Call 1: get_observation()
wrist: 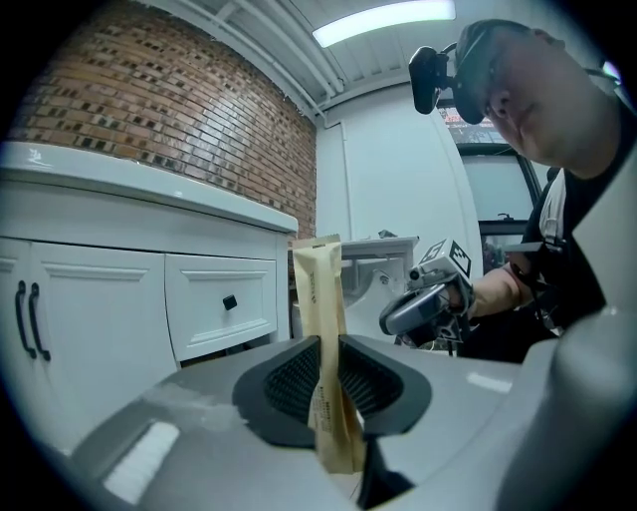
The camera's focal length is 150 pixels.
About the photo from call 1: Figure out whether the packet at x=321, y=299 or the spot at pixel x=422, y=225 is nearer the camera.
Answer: the packet at x=321, y=299
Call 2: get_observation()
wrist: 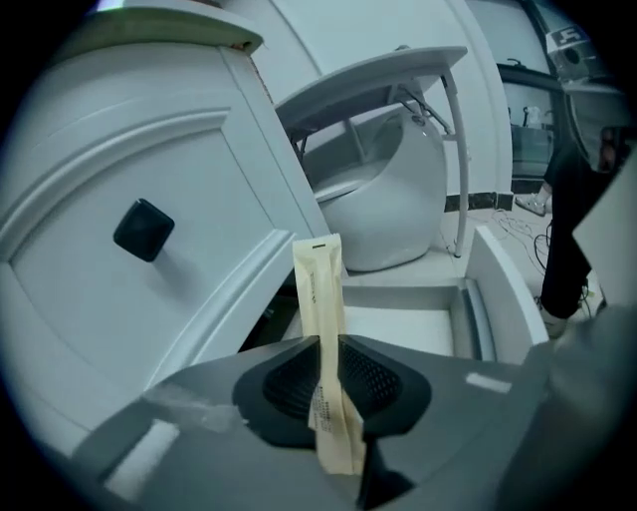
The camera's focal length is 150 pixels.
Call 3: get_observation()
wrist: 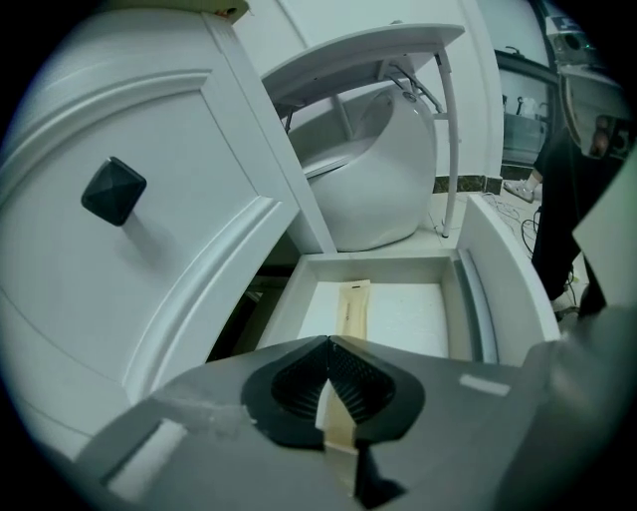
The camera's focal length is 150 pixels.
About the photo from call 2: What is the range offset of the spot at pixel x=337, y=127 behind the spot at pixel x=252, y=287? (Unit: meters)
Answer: about 0.640 m
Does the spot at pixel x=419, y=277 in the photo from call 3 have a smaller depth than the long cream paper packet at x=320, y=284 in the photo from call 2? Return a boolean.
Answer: false
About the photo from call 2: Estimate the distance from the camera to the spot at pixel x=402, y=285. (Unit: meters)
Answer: about 0.197 m
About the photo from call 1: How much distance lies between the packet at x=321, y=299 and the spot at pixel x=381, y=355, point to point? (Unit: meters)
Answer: about 0.060 m
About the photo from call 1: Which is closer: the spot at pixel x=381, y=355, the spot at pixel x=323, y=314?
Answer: the spot at pixel x=381, y=355
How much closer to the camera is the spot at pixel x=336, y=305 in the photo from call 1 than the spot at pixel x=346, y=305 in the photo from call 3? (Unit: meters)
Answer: 0.110 m
